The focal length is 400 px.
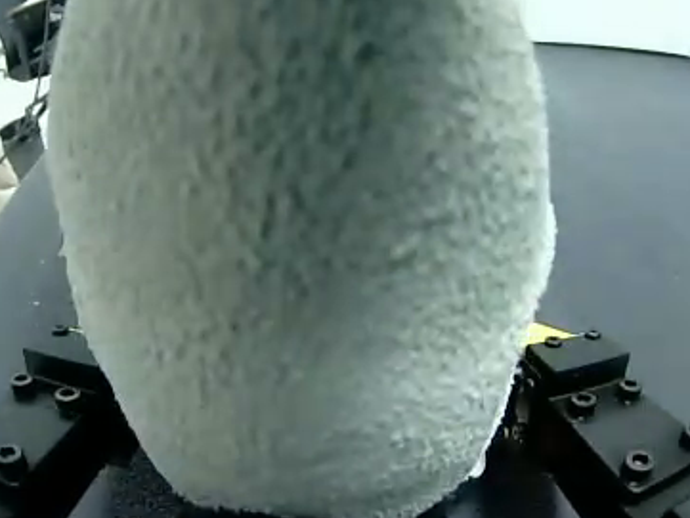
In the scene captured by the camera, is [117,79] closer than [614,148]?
Yes

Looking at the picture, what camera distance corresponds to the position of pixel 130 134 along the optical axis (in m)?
0.040

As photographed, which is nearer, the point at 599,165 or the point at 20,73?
the point at 599,165

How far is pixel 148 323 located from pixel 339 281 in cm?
2.6

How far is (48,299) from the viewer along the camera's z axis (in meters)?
0.141

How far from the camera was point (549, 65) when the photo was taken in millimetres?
292

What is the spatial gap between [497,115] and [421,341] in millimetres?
30

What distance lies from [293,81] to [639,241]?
18.5 centimetres

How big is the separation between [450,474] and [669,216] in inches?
7.38

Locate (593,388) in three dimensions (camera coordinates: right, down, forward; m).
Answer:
(0.052, 0.030, 0.071)

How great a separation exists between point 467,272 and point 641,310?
13.2 centimetres

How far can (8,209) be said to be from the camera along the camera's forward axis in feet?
0.594

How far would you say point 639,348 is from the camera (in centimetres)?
12.0

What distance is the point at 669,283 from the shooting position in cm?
13.6

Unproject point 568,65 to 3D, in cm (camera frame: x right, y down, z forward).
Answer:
(20.7, -16.3, 29.5)

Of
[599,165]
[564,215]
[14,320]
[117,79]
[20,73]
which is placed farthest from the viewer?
[20,73]

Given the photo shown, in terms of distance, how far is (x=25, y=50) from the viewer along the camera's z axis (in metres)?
1.346

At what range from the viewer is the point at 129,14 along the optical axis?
0.035 m

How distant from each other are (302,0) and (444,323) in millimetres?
43

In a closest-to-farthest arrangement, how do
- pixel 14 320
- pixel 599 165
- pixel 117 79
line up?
pixel 117 79, pixel 14 320, pixel 599 165

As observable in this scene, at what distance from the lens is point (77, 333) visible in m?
0.078

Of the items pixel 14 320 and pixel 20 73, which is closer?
pixel 14 320

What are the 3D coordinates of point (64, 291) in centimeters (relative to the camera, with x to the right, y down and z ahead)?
(-11.9, 2.0, 14.4)
